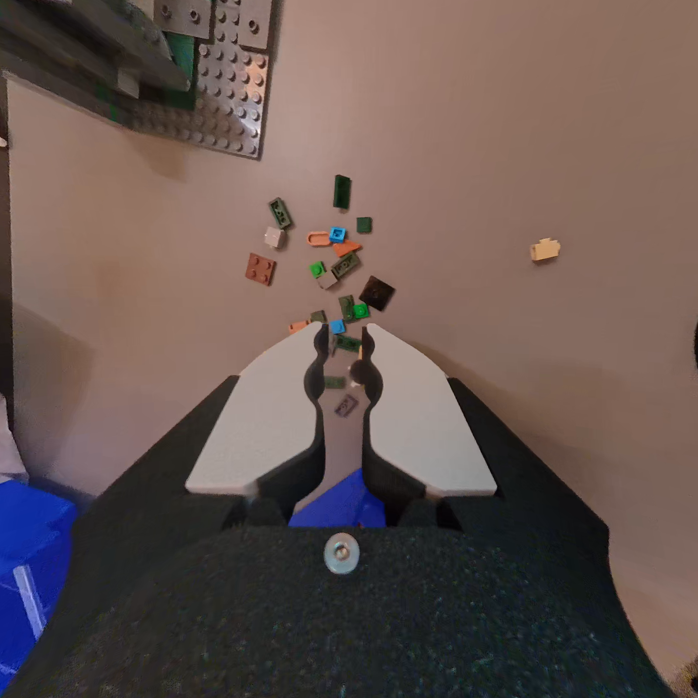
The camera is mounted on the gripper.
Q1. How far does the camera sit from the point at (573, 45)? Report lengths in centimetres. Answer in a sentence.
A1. Relative to the camera, the point at (573, 45) sits at a depth of 13.5 cm.

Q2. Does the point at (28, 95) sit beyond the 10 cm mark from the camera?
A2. yes

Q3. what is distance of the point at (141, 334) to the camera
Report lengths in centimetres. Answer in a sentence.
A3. Measured from the camera, the point at (141, 334) is 21.8 cm away.

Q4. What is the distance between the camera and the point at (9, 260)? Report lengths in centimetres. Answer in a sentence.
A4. The camera sees the point at (9, 260) at a depth of 22.0 cm.

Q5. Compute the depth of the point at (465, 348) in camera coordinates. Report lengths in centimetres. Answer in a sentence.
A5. The camera sees the point at (465, 348) at a depth of 18.0 cm.

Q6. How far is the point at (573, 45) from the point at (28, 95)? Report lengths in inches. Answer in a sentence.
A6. The distance separating the point at (573, 45) and the point at (28, 95) is roughly 12.1 in.

